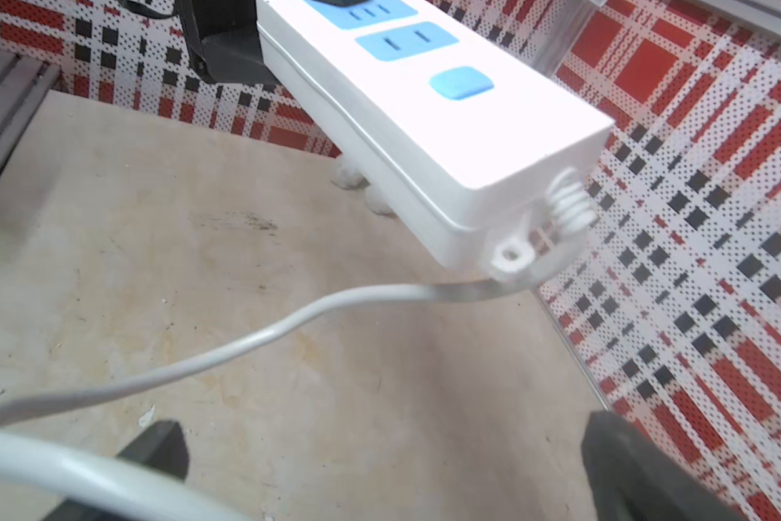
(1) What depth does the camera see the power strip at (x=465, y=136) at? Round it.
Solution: Somewhere near 11cm.
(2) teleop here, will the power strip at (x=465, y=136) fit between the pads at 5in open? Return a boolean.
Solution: true
